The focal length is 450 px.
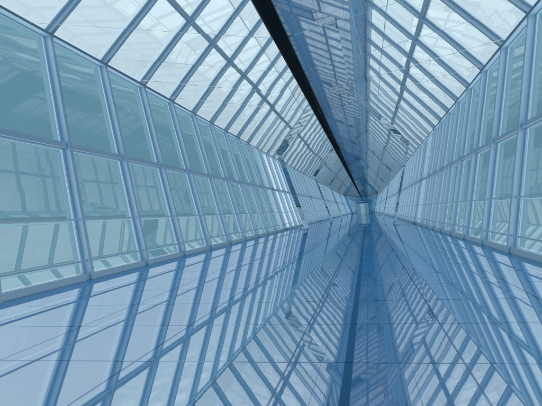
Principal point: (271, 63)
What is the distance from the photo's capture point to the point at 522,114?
8.58m

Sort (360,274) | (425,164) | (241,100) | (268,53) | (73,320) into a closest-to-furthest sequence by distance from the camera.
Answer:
(73,320) < (360,274) < (268,53) < (241,100) < (425,164)

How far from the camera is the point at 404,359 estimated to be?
2.66m

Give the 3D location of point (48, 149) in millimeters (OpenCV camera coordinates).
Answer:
(-20771, 8037, 41920)

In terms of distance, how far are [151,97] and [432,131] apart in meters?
25.0

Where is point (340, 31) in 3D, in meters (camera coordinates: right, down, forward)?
(1.18, -0.53, 7.57)

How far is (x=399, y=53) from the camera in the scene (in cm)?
948

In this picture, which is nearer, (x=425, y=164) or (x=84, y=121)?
(x=425, y=164)

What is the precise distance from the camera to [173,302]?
4.89m

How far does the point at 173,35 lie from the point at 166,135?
29093 millimetres

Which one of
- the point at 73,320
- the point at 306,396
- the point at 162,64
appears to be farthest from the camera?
the point at 162,64

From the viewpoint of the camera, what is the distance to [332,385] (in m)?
2.33

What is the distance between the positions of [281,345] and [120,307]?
2.45 m

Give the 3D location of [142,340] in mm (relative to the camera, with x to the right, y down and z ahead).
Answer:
(-973, 2096, 3384)

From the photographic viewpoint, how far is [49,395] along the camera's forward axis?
7.85ft

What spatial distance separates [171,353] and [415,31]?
6.90m

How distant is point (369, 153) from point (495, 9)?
58.4 feet

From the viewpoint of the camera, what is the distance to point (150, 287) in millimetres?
6064

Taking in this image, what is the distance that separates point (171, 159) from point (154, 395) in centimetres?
3246

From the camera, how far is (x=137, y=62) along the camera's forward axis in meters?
10.1

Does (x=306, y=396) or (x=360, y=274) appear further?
(x=360, y=274)

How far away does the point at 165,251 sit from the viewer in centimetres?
3029

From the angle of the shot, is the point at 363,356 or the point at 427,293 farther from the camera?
the point at 427,293
